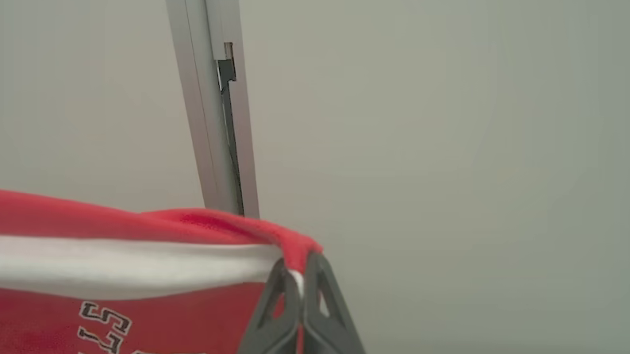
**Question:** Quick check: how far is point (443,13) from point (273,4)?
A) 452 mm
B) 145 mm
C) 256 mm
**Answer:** B

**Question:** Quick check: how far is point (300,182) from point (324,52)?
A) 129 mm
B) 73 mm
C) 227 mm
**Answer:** A

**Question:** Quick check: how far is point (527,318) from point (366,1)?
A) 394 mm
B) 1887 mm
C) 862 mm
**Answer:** A

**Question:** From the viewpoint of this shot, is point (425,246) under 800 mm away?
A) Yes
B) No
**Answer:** A

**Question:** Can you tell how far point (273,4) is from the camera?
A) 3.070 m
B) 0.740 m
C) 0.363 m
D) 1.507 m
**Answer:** C

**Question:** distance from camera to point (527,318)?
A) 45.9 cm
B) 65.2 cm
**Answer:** A

